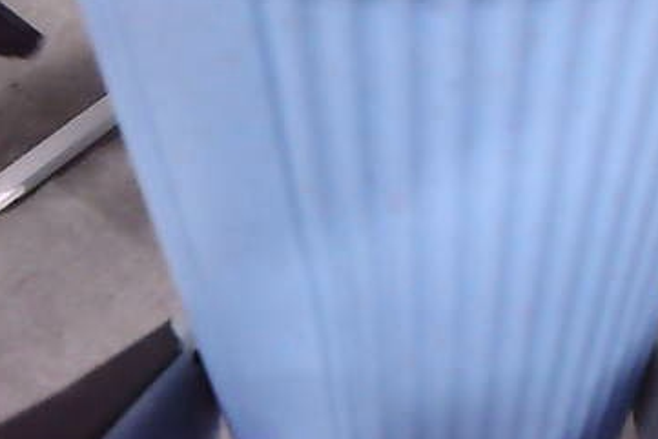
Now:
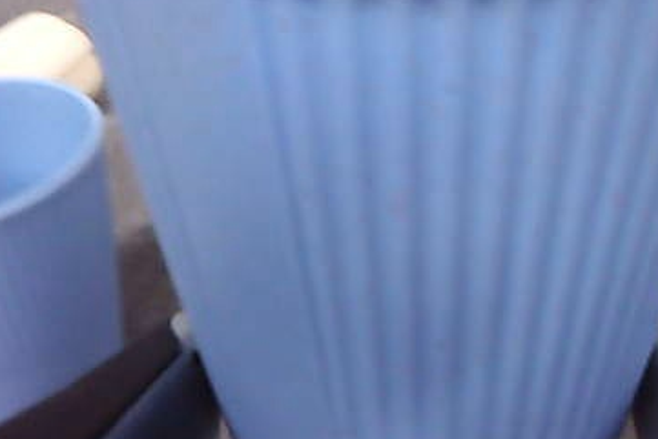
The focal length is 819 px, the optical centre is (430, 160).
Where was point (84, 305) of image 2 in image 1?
hidden
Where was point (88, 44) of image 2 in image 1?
out of view
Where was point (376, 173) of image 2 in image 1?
moved
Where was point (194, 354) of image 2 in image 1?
on the gripper
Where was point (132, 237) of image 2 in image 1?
hidden
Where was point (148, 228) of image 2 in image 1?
hidden
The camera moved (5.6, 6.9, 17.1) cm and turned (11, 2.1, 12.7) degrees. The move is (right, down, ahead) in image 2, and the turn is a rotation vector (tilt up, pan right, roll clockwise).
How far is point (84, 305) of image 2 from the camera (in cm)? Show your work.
Same point in image 1: hidden, so can't triangulate
Depth ≈ 26.3 cm
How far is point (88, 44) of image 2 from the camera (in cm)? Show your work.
Same point in image 1: out of view, so can't triangulate
Depth ≈ 44.4 cm
